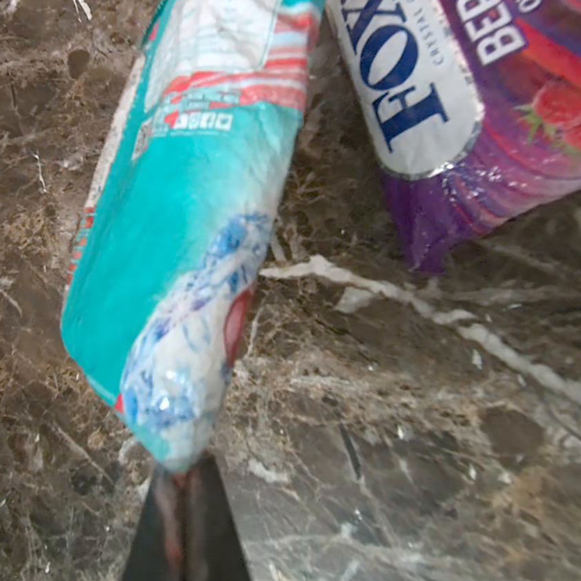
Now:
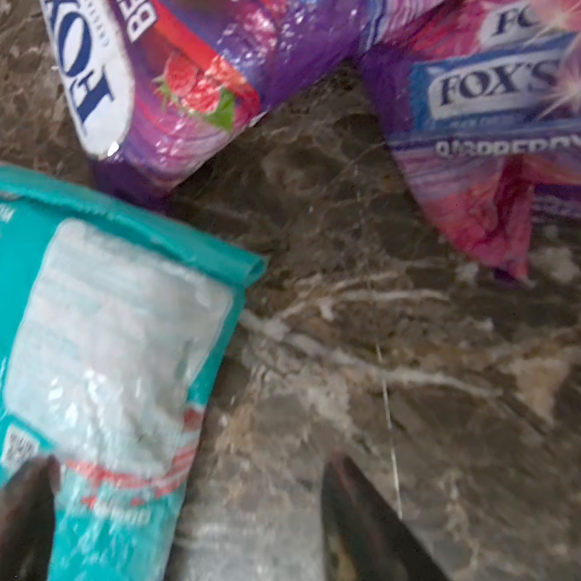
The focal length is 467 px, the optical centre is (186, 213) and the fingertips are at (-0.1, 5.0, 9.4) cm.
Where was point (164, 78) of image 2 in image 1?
[533, 107]
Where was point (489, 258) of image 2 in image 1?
out of view
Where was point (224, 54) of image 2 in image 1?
out of view
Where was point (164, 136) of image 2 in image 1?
[520, 169]
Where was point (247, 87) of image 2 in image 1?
out of view
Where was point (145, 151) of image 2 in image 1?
[485, 181]
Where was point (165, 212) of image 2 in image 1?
[451, 246]
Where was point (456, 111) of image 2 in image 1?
out of view
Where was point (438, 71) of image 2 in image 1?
out of view
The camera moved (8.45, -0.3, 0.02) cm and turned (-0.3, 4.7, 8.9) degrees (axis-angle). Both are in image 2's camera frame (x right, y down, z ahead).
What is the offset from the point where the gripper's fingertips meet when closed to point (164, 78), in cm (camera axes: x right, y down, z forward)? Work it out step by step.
In image 1: (533, 107)
Lens distortion: small
Corrected for the turn = (533, 107) rotated by (0.3, -4.7, -8.9) degrees = (458, 63)
Shift in x = 458 - 164 = 294 px
Pixels from centre = 458 - 186 = 272 px
Depth = (focal length * move right - pixels from centre * move ahead) / shift = (467 * 8.45 - 272 * 0.02) / 294 = (3946.15 - 5.44) / 294 = 3940.71 / 294 = 13.4 cm
Right of the camera ≈ -0.6 cm
Down from the camera ≈ -3.6 cm
Offset = (right, down, depth) - fingertips = (-0.6, -3.6, 13.4) - (-0.1, 5.0, 9.4) = (-0.5, -8.6, 4.0) cm
If I closed now, would that point be between the fingertips? no
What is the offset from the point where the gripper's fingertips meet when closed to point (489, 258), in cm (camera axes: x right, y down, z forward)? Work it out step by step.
In image 1: out of view, so can't triangulate
Depth ≈ 11.3 cm
Right of the camera = (x - centre x) * depth / focal length = (489 - 186) * 11.3 / 467 = 7.3 cm
Down from the camera = (y - centre y) * depth / focal length = (258 - 213) * 11.3 / 467 = 1.1 cm
Offset = (right, down, depth) - fingertips = (7.3, 1.1, 11.3) - (-0.1, 5.0, 9.4) = (7.4, -3.9, 1.9) cm
If I closed now, would that point be between the fingertips? no
